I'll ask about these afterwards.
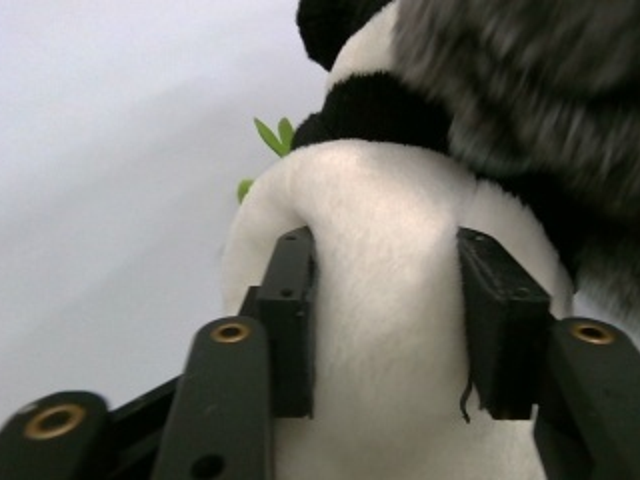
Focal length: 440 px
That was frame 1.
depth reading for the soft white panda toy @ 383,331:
8 cm
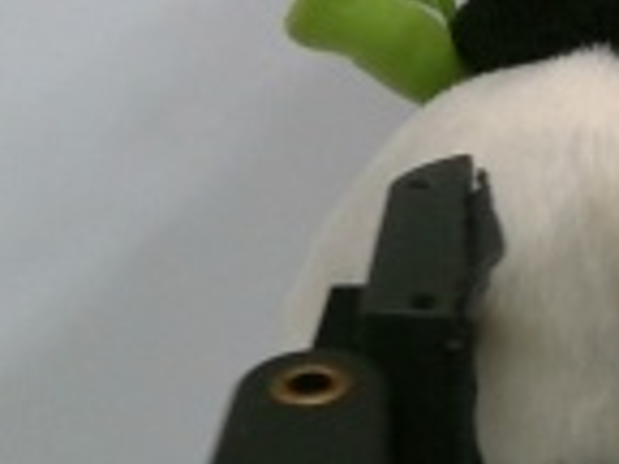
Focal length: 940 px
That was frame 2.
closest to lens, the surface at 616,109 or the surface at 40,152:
the surface at 616,109
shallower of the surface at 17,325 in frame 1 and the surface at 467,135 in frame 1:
the surface at 467,135 in frame 1
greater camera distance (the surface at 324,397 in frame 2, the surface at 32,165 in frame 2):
the surface at 32,165 in frame 2
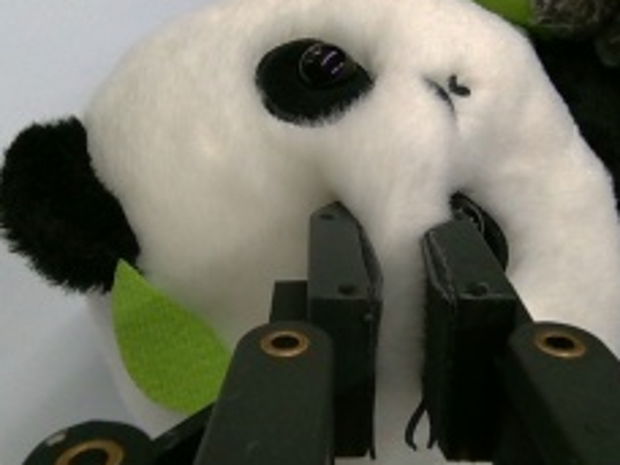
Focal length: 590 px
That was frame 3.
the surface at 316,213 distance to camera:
10 cm
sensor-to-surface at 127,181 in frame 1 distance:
22 cm
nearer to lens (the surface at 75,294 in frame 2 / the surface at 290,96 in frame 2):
the surface at 75,294 in frame 2
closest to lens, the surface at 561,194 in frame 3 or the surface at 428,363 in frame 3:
the surface at 428,363 in frame 3
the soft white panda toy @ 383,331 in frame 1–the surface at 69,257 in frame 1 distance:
16 cm
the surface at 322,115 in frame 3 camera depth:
11 cm
